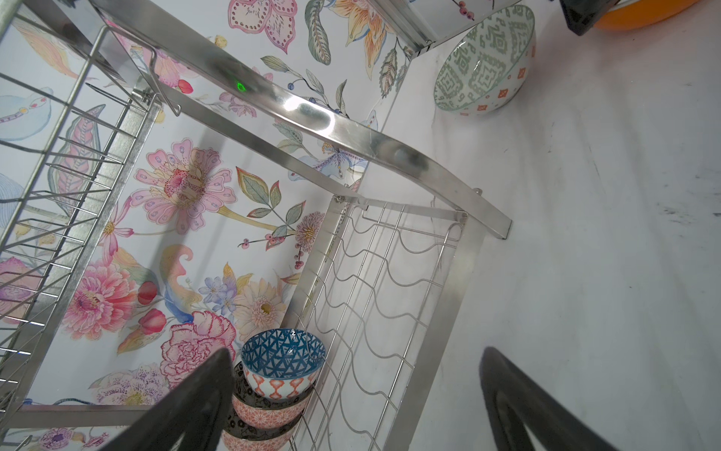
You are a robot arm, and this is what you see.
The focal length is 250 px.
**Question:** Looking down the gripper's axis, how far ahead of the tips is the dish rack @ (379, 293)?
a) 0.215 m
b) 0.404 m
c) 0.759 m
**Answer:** a) 0.215 m

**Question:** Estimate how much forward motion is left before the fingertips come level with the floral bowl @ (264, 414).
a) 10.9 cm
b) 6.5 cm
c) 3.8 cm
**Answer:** a) 10.9 cm

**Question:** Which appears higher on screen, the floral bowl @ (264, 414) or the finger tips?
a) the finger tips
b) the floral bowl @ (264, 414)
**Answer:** a) the finger tips

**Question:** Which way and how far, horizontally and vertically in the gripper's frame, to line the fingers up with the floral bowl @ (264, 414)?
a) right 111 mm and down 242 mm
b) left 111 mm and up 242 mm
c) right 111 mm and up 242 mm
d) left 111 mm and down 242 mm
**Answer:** d) left 111 mm and down 242 mm

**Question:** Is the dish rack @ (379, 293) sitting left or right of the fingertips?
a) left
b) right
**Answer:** b) right

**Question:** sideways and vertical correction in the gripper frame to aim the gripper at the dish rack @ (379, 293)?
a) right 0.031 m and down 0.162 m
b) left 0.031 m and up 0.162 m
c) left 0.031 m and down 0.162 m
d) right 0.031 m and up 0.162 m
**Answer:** a) right 0.031 m and down 0.162 m

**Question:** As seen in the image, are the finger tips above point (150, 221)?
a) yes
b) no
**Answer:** b) no

